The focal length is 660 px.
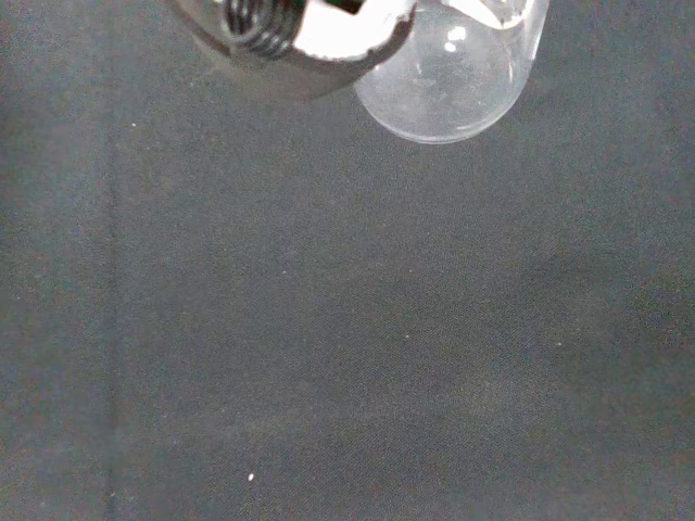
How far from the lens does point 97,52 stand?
0.961 feet

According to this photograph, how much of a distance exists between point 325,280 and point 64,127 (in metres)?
0.130

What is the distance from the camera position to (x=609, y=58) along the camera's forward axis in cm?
28.0

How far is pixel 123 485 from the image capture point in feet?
0.773

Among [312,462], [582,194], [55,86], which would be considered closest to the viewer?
[312,462]

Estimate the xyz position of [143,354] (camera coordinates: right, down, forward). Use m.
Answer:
(-0.078, 0.035, 0.250)

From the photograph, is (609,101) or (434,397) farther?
(609,101)

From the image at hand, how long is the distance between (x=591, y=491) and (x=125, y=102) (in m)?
0.237

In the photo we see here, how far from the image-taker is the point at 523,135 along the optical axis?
0.889 feet

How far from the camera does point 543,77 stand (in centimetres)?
27.9

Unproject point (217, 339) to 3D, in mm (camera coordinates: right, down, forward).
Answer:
(-50, 29, 251)

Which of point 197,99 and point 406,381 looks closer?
point 406,381

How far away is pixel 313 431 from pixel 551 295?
101mm

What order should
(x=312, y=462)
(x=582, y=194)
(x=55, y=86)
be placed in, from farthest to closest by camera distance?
1. (x=55, y=86)
2. (x=582, y=194)
3. (x=312, y=462)

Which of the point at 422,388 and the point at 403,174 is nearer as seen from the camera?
the point at 422,388

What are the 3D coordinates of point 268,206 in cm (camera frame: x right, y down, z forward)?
(-3.3, -2.2, 26.6)

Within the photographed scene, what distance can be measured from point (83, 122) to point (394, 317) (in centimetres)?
15.6

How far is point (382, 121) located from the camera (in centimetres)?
27.4

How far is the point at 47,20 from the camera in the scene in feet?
0.982

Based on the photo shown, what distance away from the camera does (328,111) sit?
27.9 cm

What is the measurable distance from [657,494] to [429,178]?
0.458 feet

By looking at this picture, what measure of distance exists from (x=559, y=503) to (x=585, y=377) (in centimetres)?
4.5

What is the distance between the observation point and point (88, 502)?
23.4 centimetres
